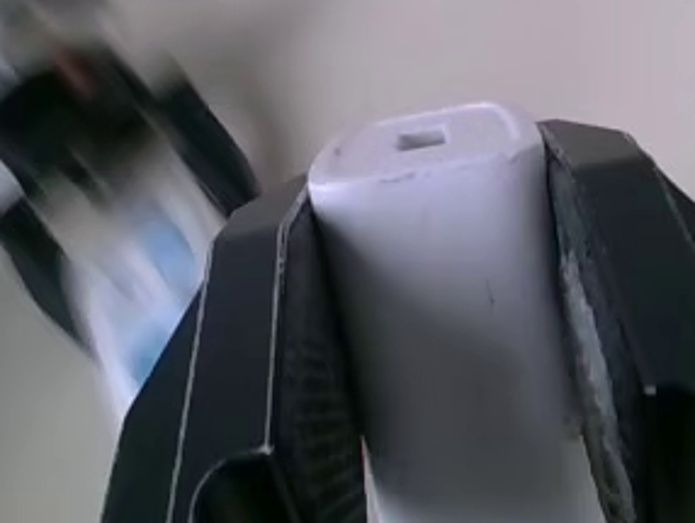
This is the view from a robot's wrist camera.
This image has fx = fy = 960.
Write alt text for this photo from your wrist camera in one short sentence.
A smooth white object with a small rectangular slot in its end sits between black gripper jaws, with a blurred background.
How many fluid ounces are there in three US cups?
Three US cups hold 24 US fluid ounces.
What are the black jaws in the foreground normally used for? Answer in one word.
Gripping
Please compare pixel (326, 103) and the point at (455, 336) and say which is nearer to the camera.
the point at (455, 336)
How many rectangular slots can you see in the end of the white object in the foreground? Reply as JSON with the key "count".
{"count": 1}
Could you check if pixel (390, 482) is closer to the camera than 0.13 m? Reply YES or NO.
YES
